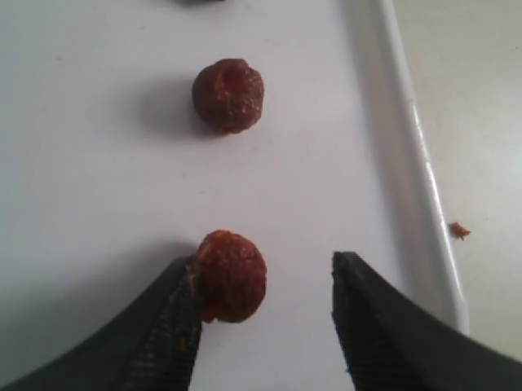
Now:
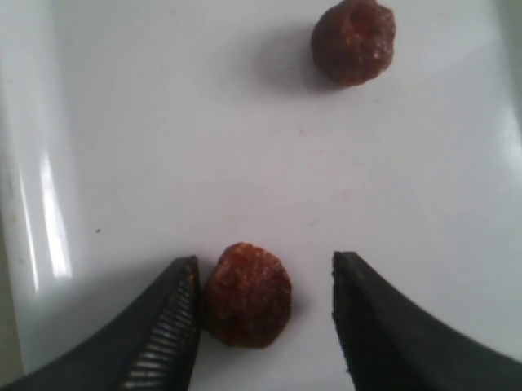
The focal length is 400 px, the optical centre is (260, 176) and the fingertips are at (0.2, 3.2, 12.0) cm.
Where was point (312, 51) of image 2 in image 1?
[193, 103]
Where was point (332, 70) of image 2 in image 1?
[210, 121]
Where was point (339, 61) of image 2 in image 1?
[214, 114]
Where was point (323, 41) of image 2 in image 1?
[201, 96]
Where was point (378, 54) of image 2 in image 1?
[245, 109]
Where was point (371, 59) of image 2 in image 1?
[240, 113]
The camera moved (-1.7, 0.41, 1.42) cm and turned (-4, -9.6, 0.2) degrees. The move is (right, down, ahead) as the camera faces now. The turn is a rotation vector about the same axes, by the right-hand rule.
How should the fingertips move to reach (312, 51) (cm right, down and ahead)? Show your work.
Same point in image 1: (193, 103)
Lens distortion: small
Corrected for the turn = (193, 103) rotated by (4, 9.6, -0.2) degrees = (260, 75)
Disparity in x = 260 - 312 = -52 px
Pixels from centre = 260 - 260 = 0 px
Depth = (focal length · move right - pixels from centre · move ahead) / disparity = (400 · (-1.7) - 0 · 1.42) / (-52) = (-680 - 0) / (-52) = -680 / (-52) = 13.1 cm
Right of the camera = (x - centre x) · depth / focal length = (312 - 260) · 13.1 / 400 = 1.7 cm
Down from the camera = (y - centre y) · depth / focal length = (51 - 176) · 13.1 / 400 = -4.1 cm
From the fingertips = (right, down, depth) - fingertips = (1.7, -4.1, 13.1) - (0.2, 3.2, 12.0) = (1.5, -7.3, 1.1) cm
Between the fingers? no
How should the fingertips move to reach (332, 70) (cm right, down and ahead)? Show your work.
Same point in image 1: (210, 121)
Lens distortion: small
Corrected for the turn = (210, 121) rotated by (4, 9.6, -0.2) degrees = (277, 93)
Disparity in x = 277 - 332 = -55 px
Pixels from centre = 277 - 260 = 17 px
Depth = (focal length · move right - pixels from centre · move ahead) / disparity = (400 · (-1.7) - 17 · 1.42) / (-55) = (-680 - 24.14) / (-55) = -704.14 / (-55) = 12.8 cm
Right of the camera = (x - centre x) · depth / focal length = (332 - 260) · 12.8 / 400 = 2.3 cm
Down from the camera = (y - centre y) · depth / focal length = (70 - 176) · 12.8 / 400 = -3.4 cm
From the fingertips = (right, down, depth) - fingertips = (2.3, -3.4, 12.8) - (0.2, 3.2, 12.0) = (2.1, -6.6, 0.8) cm
Between the fingers? no
